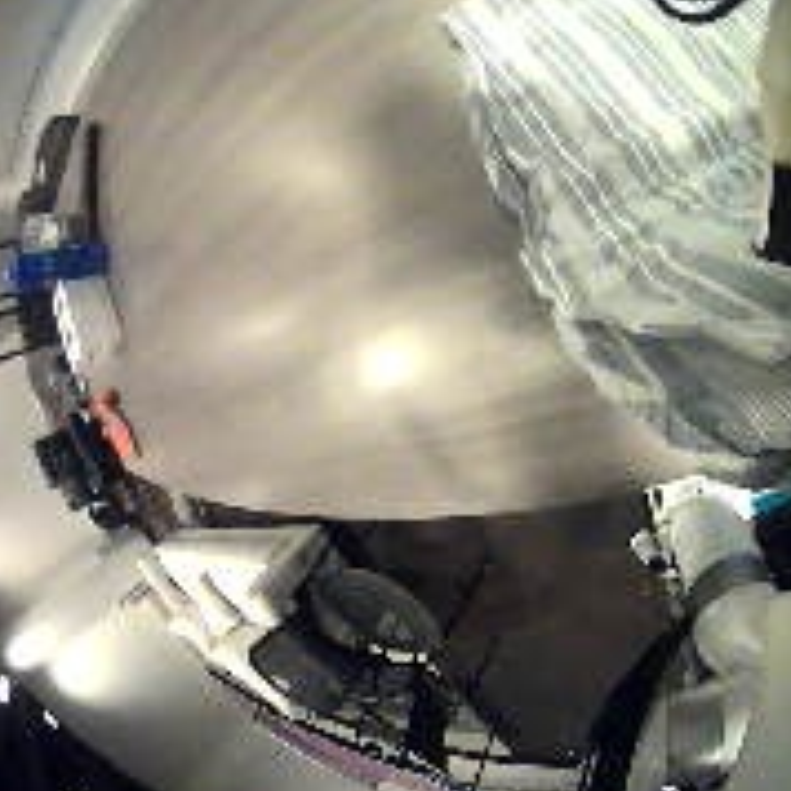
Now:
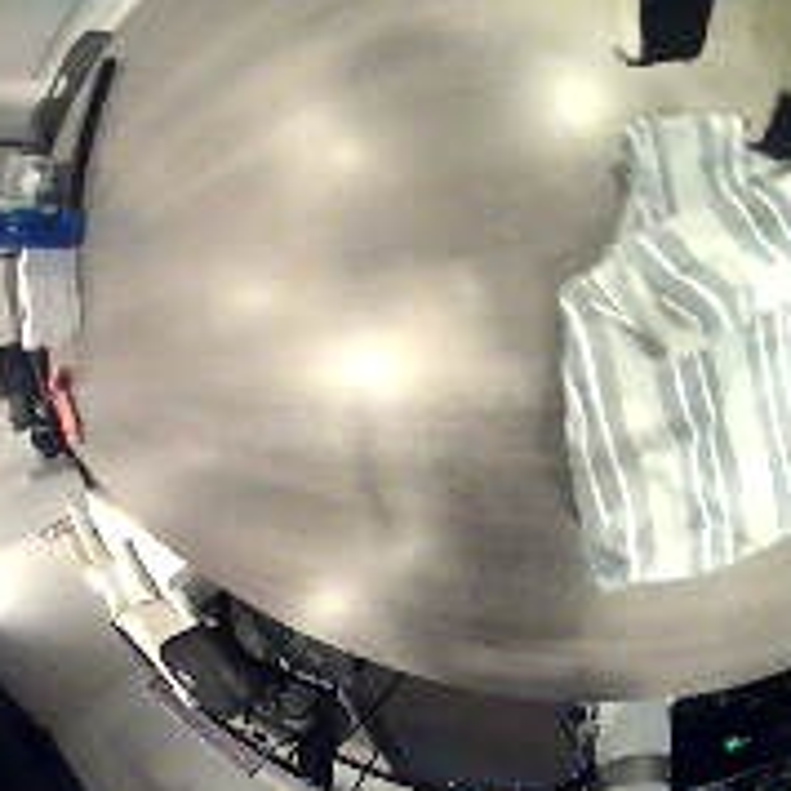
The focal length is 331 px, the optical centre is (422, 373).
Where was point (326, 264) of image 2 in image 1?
[306, 168]
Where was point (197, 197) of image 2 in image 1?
[207, 175]
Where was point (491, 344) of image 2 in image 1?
[418, 163]
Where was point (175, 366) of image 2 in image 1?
[212, 305]
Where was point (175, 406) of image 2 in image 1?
[217, 340]
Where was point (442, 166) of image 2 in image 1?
[360, 84]
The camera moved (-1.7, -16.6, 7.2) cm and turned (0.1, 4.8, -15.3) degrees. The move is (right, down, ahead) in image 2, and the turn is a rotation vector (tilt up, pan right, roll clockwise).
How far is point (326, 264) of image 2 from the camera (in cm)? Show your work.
Match in image 1: (306, 168)
Lens distortion: too large to triangulate
Depth by eye ≈ 22.3 cm
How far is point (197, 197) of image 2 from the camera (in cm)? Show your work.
Match in image 1: (207, 175)
Lens distortion: too large to triangulate
Depth by eye ≈ 26.3 cm
